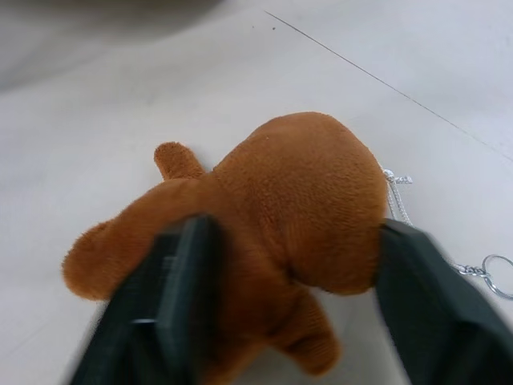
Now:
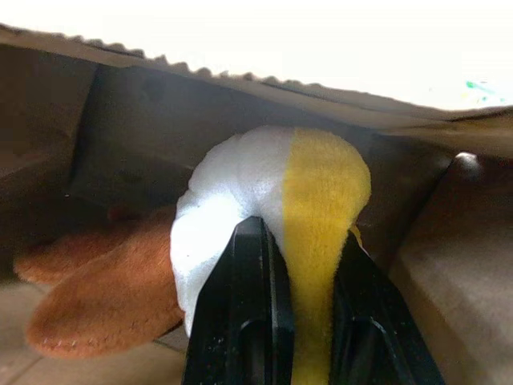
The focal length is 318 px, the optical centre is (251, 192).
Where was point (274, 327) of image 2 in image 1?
moved
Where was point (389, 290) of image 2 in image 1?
on the gripper
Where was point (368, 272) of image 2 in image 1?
on the gripper
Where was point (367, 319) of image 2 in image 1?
on the gripper
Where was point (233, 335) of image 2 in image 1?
on the gripper
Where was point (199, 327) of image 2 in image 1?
on the gripper
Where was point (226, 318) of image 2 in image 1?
on the gripper
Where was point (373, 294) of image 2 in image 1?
on the gripper
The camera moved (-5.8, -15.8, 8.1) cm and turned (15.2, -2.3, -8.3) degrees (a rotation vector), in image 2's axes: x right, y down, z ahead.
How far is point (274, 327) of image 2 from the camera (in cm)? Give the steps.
Match in image 1: it moved, so can't triangulate
Depth ≈ 6.0 cm
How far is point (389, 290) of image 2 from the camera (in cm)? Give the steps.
Match in image 1: it moves with the camera, so can't triangulate
Depth ≈ 6.5 cm
